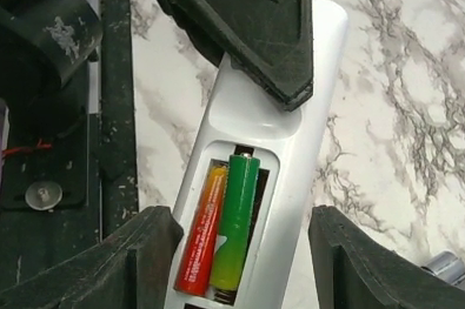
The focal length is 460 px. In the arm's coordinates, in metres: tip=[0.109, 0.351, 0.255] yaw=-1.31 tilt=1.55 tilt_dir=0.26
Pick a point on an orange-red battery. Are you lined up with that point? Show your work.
Orange-red battery: pixel (192, 282)
Spot straight below the gripper: (240, 217)
Offset right in the picture ≈ -0.013 m
Offset up in the picture ≈ -0.018 m
Picture right, in the arm's axes = (cos(yaw), sin(yaw)) = (cos(-1.31), sin(-1.31)) = (0.258, -0.966)
Picture up, in the arm's axes = (-sin(yaw), cos(yaw)) = (0.966, 0.258)
Move = offset right × picture right + offset up × picture up = -0.013 × (0.258, -0.966) + (-0.018) × (0.966, 0.258) = (-0.021, 0.008) m
Goal = tip + move = (0.109, 0.351) + (-0.021, 0.008) = (0.088, 0.359) m
Length of the move = √((-0.021)² + 0.008²) = 0.022 m
Lined up (within 0.02 m)? 0.022 ≥ 0.02, so no
